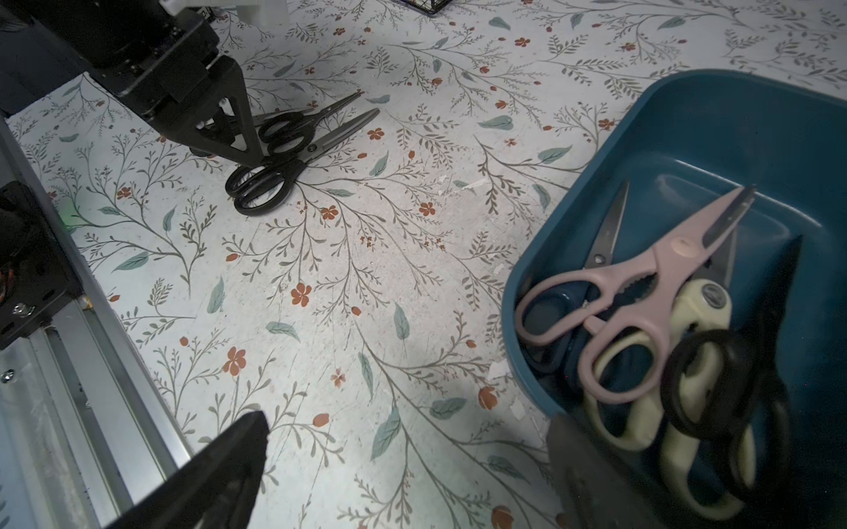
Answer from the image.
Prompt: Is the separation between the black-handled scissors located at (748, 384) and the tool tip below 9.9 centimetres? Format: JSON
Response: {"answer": false}

